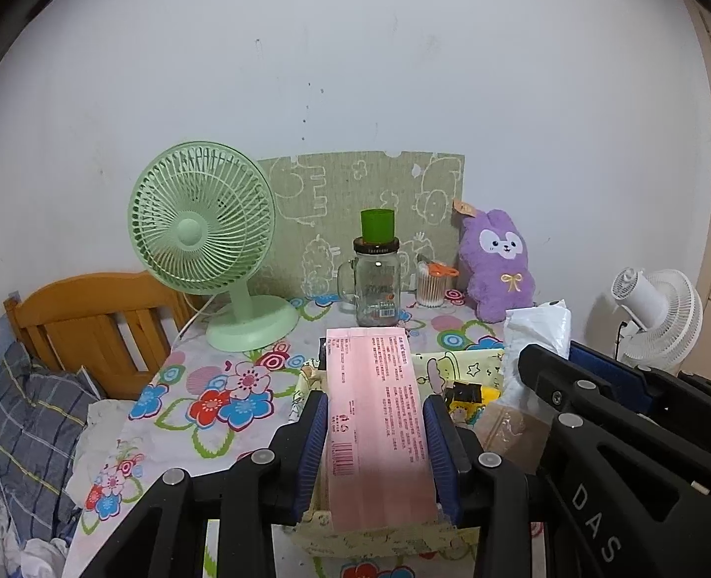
Euclidean the pale yellow patterned fabric basket near (370, 540)–the green desk fan near (207, 242) - 35 centimeters
closer to camera (the green desk fan near (207, 242) vs the cotton swab cup near (432, 285)) - The green desk fan
the surface at (457, 406) camera range - 24 centimeters
the surface at (264, 95) camera distance - 47 centimeters
lens-to-flat pink packet near (373, 406) distance - 11 centimeters
3D distance between the surface at (264, 95) and the yellow snack pack near (469, 394) - 57 centimeters
point-to-point distance the cotton swab cup near (432, 285)–the flat pink packet near (373, 406) - 45 centimeters
which nearer the surface at (404, 281) vs the surface at (461, 568) - The surface at (461, 568)
